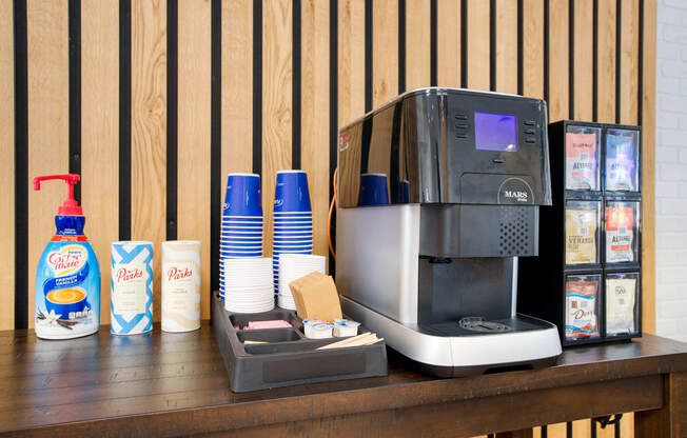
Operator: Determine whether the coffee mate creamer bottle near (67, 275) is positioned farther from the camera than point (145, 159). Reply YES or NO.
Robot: NO
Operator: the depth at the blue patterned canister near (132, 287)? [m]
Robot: Approximately 1.075 metres.
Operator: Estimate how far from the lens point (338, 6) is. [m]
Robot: The camera is 1.374 metres from point (338, 6).
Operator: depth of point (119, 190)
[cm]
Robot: That's 121.7 centimetres.
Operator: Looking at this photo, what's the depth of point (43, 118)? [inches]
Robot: Roughly 46.1 inches.
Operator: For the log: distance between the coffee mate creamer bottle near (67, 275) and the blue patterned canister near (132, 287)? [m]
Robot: They're about 0.112 metres apart.
